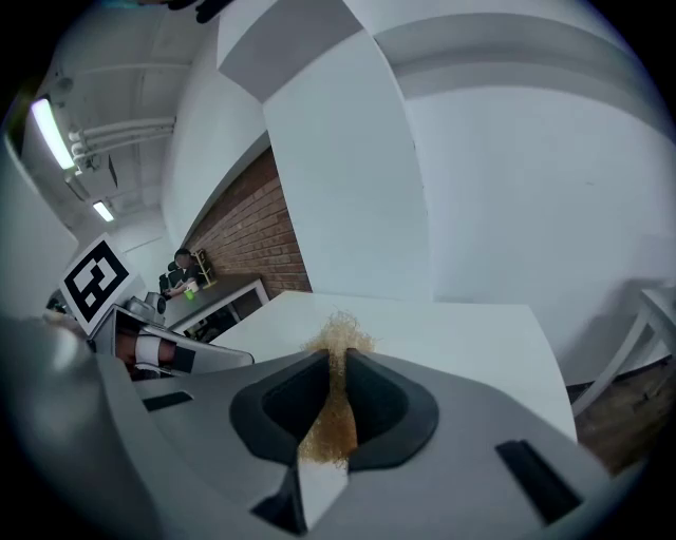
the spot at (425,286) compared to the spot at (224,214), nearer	the spot at (425,286)
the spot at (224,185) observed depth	83.7 cm
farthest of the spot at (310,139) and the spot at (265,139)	the spot at (265,139)
